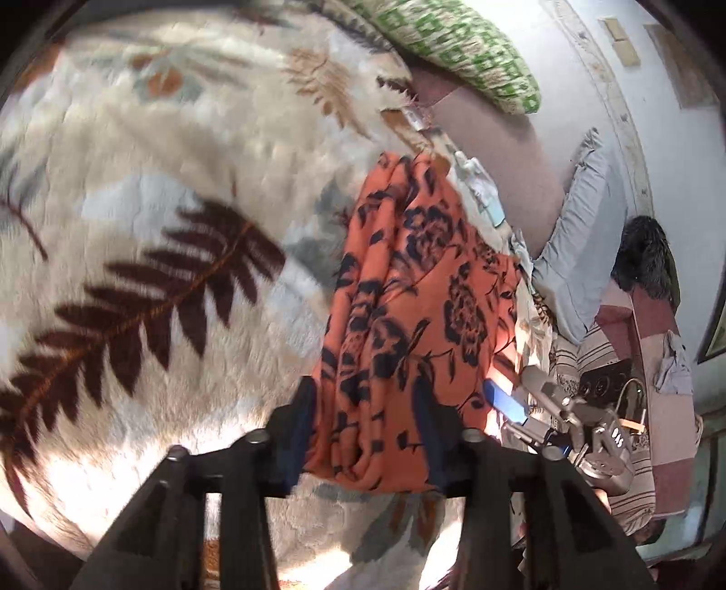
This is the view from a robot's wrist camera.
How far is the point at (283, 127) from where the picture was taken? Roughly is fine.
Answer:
About 18 cm.
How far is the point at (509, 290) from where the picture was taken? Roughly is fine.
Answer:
About 31 cm.
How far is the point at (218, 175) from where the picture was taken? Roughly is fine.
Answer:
About 13 cm.
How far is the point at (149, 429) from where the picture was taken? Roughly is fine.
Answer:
About 8 cm.
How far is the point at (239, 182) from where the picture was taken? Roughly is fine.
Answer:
About 14 cm.
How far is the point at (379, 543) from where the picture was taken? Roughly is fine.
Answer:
About 15 cm.
